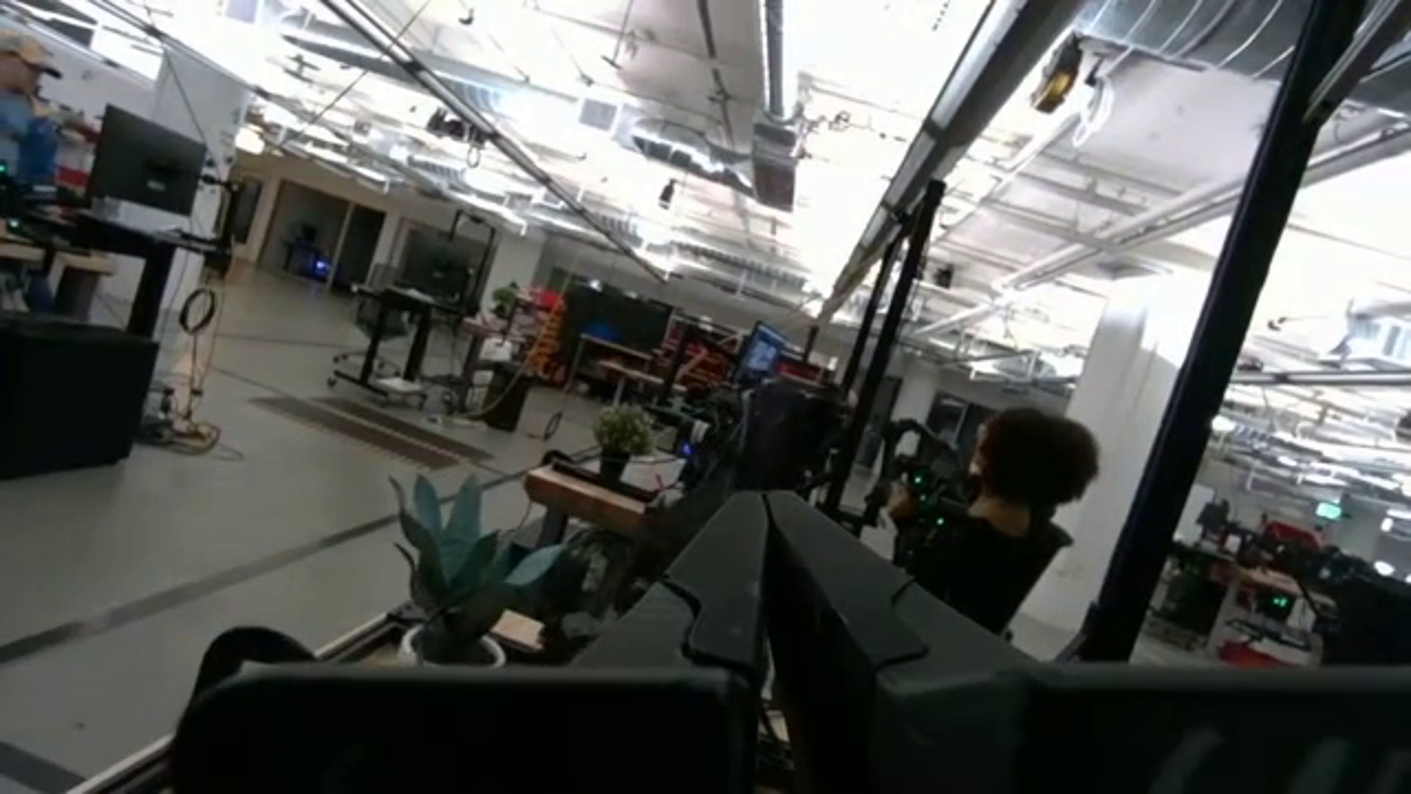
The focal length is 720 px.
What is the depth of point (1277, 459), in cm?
484.2
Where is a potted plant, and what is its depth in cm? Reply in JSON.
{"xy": [468, 576], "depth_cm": 67.8}
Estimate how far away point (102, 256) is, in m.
3.492
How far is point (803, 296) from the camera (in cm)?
554.8
